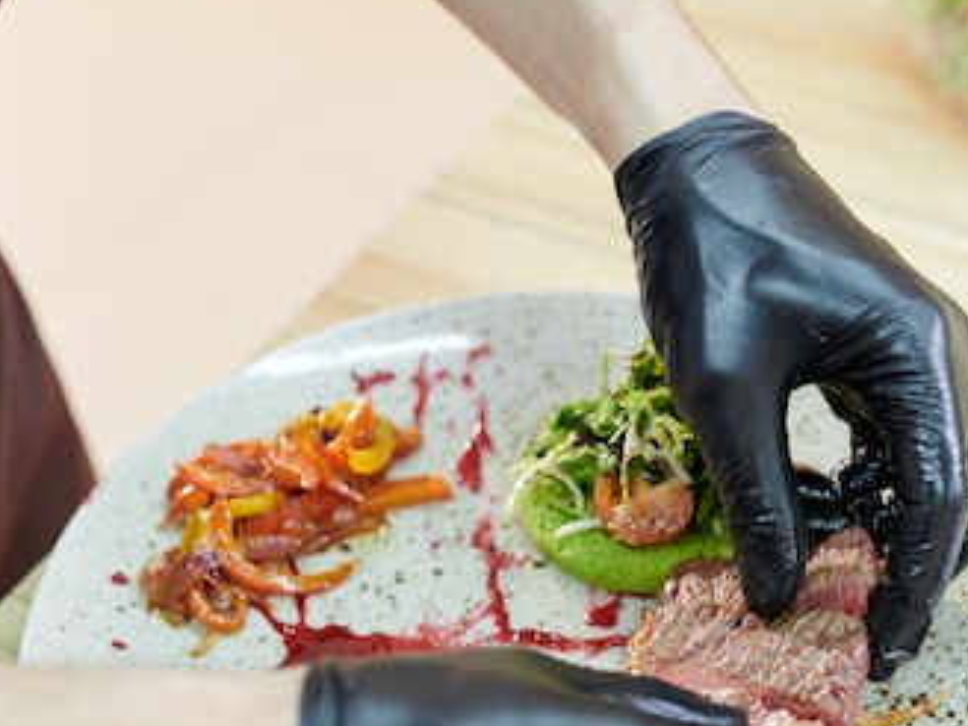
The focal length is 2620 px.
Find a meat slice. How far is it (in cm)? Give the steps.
Position in the image: (768, 653)
Edge pixels: (627, 650), (866, 638)
Span in pixels = sqrt((866 - 627)^2 + (650 - 638)^2) = 239 px
Actual span: about 7.2 cm
Distance = focal length * actual span / span in pixels = 2620 * 7.2 / 239 = 78.9 cm
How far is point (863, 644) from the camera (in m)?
0.775
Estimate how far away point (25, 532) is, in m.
1.034
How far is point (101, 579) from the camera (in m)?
0.849
